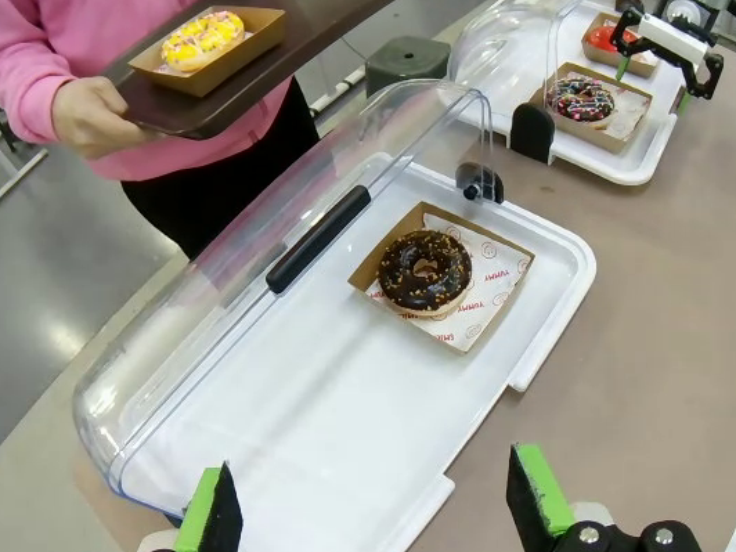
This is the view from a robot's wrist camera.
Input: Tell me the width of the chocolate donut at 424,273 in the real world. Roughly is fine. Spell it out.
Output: ninety-one millimetres
